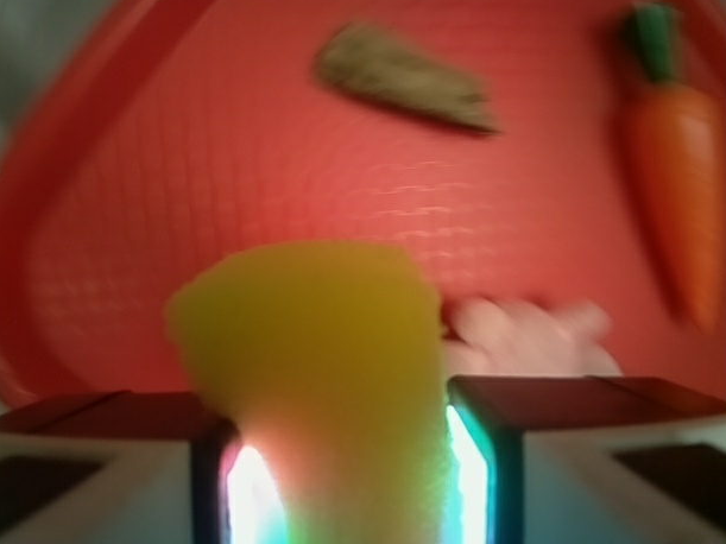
How far does the surface at (547, 198) lie from the point of view of this shot?
=> About 6.1 inches from the camera.
I need to know if the surface at (389, 86) is closer than 10 inches to the camera.
=> Yes
The surface at (442, 247) is less than 10 inches from camera, true?
=> Yes
How far is the surface at (67, 317) from where the picture was taken?
=> The surface at (67, 317) sits about 5.5 inches away.
How far off is the surface at (8, 213) from whoever took this picture?
=> 4.7 inches.
